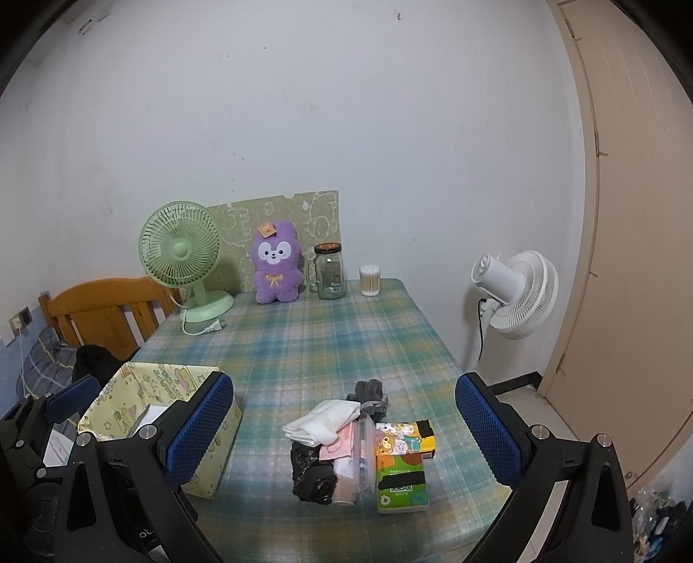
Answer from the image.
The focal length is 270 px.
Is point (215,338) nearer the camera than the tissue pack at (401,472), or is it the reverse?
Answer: The tissue pack at (401,472).
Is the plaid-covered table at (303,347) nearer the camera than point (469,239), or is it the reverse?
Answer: The plaid-covered table at (303,347).
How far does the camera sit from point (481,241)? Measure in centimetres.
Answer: Approx. 80.1 cm.
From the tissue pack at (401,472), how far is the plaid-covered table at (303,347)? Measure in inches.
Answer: Approx. 12.8 in.
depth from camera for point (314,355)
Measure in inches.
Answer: Approx. 19.3 in.
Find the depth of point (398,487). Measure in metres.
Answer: Approx. 0.223 m.
